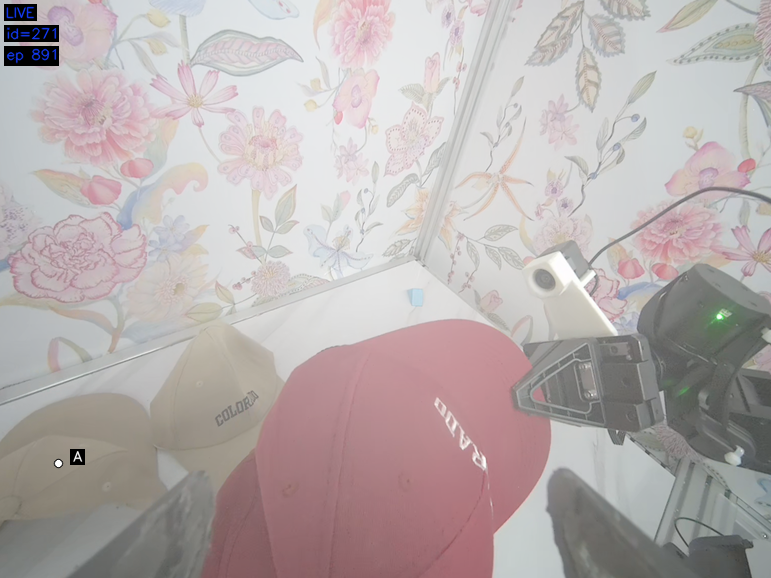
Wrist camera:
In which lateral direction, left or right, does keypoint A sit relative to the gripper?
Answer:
left
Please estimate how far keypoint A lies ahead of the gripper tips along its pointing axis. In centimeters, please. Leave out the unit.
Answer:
17.2
